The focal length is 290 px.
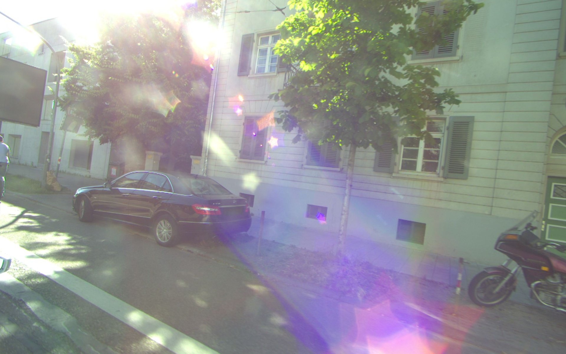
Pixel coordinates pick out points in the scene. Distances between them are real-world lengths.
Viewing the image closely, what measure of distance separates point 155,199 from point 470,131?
8.11 metres

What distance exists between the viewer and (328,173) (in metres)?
9.89

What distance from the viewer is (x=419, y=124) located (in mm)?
4076

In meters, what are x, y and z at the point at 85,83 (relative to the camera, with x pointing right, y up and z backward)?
(-9.53, 4.64, -13.93)

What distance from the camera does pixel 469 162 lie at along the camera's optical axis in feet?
25.7

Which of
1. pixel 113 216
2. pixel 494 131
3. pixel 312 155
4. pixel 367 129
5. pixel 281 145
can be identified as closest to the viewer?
pixel 367 129

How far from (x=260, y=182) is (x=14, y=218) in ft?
23.1

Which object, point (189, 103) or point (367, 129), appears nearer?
point (367, 129)

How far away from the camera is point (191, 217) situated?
5.63 metres

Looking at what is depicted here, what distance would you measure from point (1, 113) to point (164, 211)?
15.8 meters

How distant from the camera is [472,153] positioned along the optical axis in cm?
787

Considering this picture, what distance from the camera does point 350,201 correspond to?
17.7 feet

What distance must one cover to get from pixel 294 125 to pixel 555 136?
22.7 ft

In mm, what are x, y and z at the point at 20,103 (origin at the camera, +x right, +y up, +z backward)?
(-14098, 4158, -15534)

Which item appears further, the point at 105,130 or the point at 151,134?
the point at 105,130

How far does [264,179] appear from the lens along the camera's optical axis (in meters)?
11.2

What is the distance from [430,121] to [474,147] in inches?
187

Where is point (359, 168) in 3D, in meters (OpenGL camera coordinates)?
(2.41, 0.53, -9.36)

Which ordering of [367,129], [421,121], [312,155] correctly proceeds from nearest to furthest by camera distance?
[421,121] < [367,129] < [312,155]

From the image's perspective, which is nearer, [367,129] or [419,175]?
[367,129]

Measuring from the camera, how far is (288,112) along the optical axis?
5.69 meters

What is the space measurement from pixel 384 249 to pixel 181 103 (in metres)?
9.76

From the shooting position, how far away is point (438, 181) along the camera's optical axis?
820 cm
